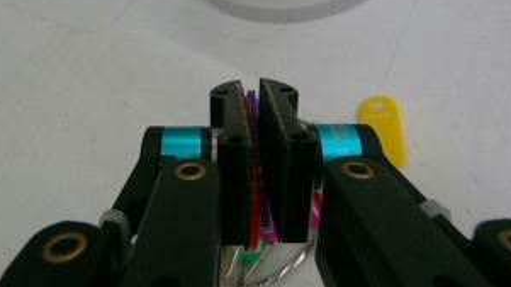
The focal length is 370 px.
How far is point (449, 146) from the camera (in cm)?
19.6
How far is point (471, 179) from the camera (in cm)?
18.6
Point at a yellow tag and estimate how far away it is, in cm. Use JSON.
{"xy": [377, 114], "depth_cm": 21.1}
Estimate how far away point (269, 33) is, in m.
0.260
